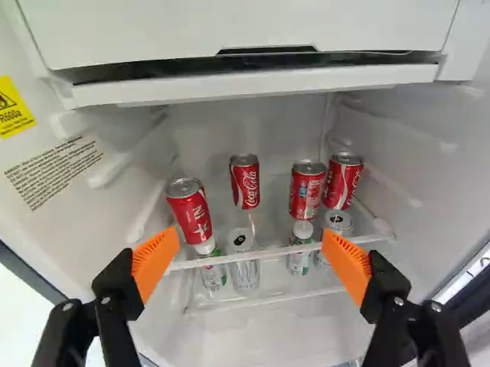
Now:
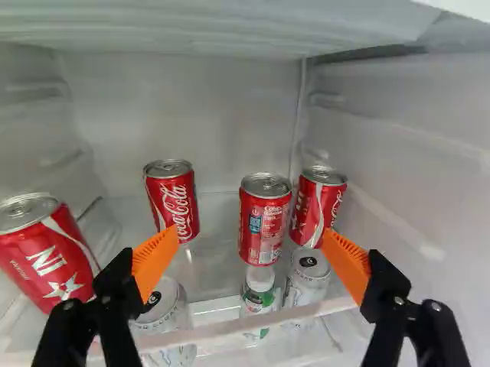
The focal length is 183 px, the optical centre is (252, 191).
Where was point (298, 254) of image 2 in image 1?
[328, 215]
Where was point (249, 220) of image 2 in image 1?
[299, 189]
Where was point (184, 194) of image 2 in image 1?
[254, 176]
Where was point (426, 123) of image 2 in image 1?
[413, 123]
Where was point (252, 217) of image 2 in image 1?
[301, 187]
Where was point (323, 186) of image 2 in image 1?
[346, 166]
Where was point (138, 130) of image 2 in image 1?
[210, 134]
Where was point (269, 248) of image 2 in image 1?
[311, 207]
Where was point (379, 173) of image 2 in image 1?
[386, 155]
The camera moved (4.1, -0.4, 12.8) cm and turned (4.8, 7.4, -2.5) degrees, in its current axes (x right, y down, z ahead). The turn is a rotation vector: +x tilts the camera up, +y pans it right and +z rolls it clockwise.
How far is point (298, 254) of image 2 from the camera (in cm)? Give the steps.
In image 1: (328, 215)
Lens distortion: small
With the camera's turn undone = (328, 215) rotated by (-4.8, -7.4, 2.5) degrees = (301, 232)
Disparity in y = 232 - 254 = -22 px
Pixels from centre = 232 - 191 = 41 px
Depth = (focal length * move down - pixels from centre * move ahead) / disparity = (183 * (-0.4) - 41 * 12.8) / (-22) = (-73.2 - 524.8) / (-22) = -598 / (-22) = 27.2 cm
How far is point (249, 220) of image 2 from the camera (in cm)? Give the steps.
In image 1: (299, 189)
Lens distortion: small
With the camera's turn undone = (299, 189) rotated by (-4.8, -7.4, 2.5) degrees = (274, 206)
Disparity in x = 274 - 249 = 25 px
Pixels from centre = 274 - 252 = 22 px
Depth = (focal length * move right - pixels from centre * move ahead) / disparity = (183 * 4.1 - 22 * 12.8) / 25 = (750.3 - 281.6) / 25 = 468.7 / 25 = 18.7 cm
